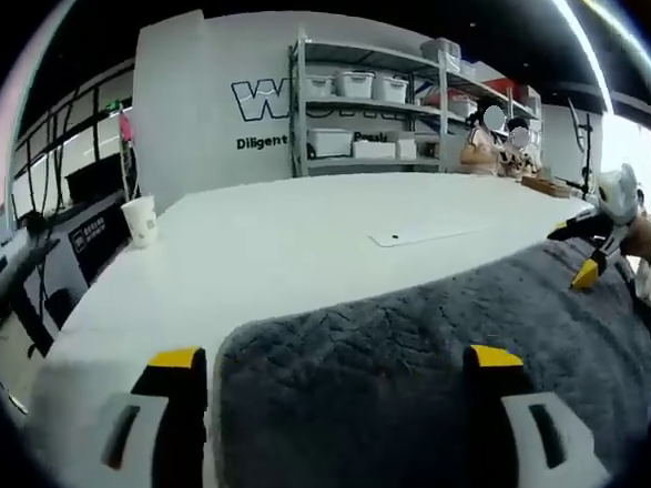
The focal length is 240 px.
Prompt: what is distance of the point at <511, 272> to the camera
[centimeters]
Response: Looks like 22.3 centimeters.

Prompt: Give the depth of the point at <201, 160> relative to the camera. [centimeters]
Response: About 208.1 centimeters.

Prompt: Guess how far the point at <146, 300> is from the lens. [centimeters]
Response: Roughly 20.6 centimeters.

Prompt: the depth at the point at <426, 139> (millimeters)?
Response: Estimated at 2498 millimeters.

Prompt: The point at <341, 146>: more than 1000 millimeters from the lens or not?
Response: yes

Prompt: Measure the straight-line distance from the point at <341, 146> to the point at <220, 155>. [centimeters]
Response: About 124.3 centimeters, straight-line.

